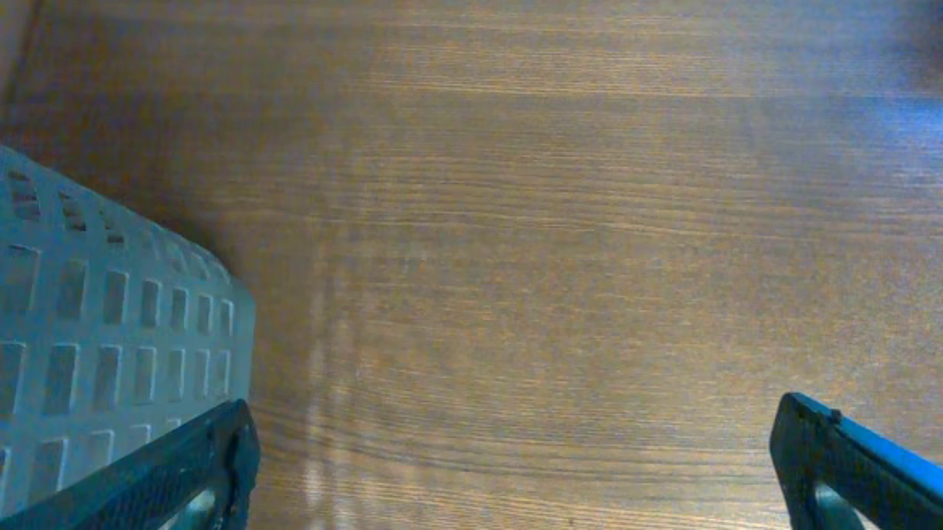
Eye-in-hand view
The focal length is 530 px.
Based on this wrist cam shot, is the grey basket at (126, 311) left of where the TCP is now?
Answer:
Yes
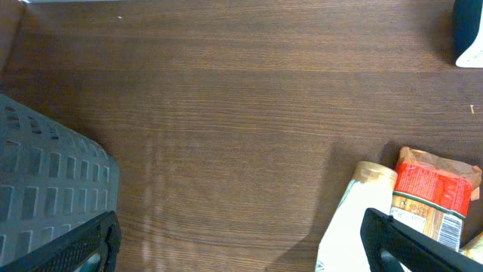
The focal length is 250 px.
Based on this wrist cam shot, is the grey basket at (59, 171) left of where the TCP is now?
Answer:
Yes
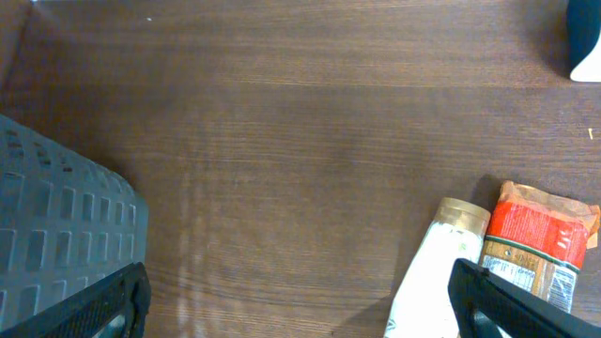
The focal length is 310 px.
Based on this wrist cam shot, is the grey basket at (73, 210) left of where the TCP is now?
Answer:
Yes
